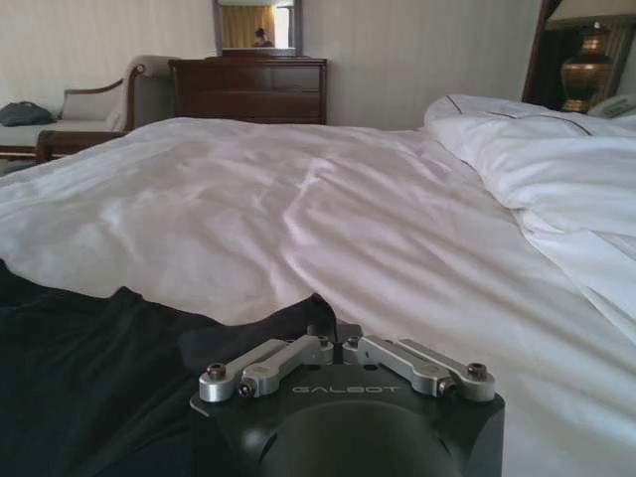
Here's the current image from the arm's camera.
range to the point at <267, 73> (inches): 109.1
range to the point at <81, 16> (inches): 123.5
range to the point at <524, 351> (inches): 12.3
range to the point at <357, 65> (inches): 121.8
range to the point at <589, 425> (inches): 10.1
range to the point at <621, 168> (inches): 17.1
depth to the point at <548, 334> (inches): 12.9
